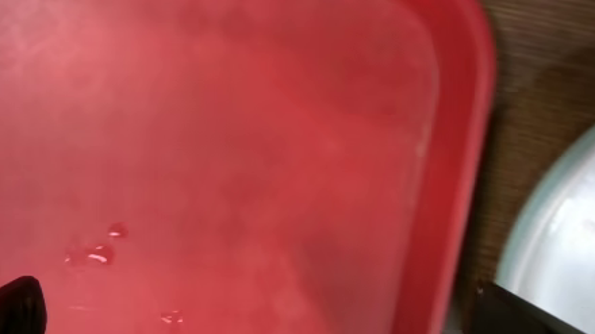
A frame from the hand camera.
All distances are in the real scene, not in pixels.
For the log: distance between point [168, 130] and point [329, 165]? I get 2.6 in.
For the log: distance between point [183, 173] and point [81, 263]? I get 2.4 in.
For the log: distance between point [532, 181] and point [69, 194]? I get 7.2 in.
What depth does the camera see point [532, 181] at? Roughly 6.9 in from the viewpoint.
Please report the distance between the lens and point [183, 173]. Somewhere near 6.9 in.
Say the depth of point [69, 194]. Close to 6.9 in.
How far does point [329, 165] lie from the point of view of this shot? About 6.8 in from the camera.
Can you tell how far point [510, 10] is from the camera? Roughly 6.5 in.
